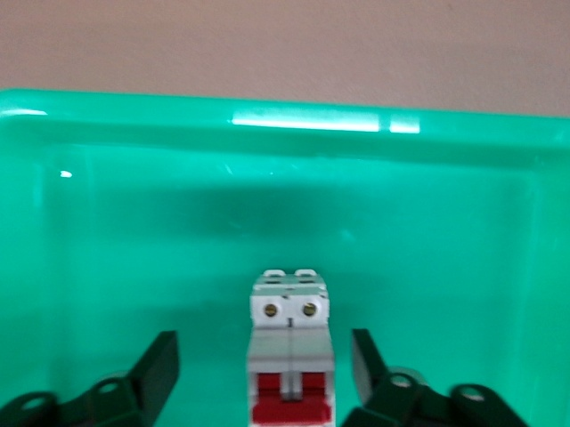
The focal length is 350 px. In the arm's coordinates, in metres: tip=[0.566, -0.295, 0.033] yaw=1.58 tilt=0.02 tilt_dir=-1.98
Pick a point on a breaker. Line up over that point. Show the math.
Breaker: pixel (289, 353)
Where the gripper would land: (264, 340)
Gap right in the image ≈ 0.012 m
Gap up in the image ≈ 0.004 m
Image right, in the arm's axes = (cos(yaw), sin(yaw)) = (cos(1.58), sin(1.58)) = (-0.009, 1.000)
Image up, in the arm's axes = (-sin(yaw), cos(yaw)) = (-1.000, -0.009)
Move = gap right × image right + gap up × image up = 0.012 × (-0.009, 1.000) + 0.004 × (-1.000, -0.009) = (-0.004, 0.012) m
Goal = tip + move = (0.566, -0.295) + (-0.004, 0.012) = (0.562, -0.283) m
Length of the move = √((-0.004)² + 0.012²) = 0.013 m
Already lined up (within 0.02 m)? 0.013 < 0.02, so yes
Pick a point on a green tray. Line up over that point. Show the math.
Green tray: pixel (147, 206)
Where the gripper would land: (264, 340)
Gap right in the image ≈ -0.069 m
Gap up in the image ≈ 0.062 m
Image right, in the arm's axes = (cos(yaw), sin(yaw)) = (cos(1.58), sin(1.58)) = (-0.009, 1.000)
Image up, in the arm's axes = (-sin(yaw), cos(yaw)) = (-1.000, -0.009)
Move = gap right × image right + gap up × image up = -0.069 × (-0.009, 1.000) + 0.062 × (-1.000, -0.009) = (-0.061, -0.070) m
Goal = tip + move = (0.566, -0.295) + (-0.061, -0.070) = (0.505, -0.365) m
Length of the move = √((-0.061)² + (-0.070)²) = 0.093 m
Already lined up (within 0.02 m)? 0.093 ≥ 0.02, so no
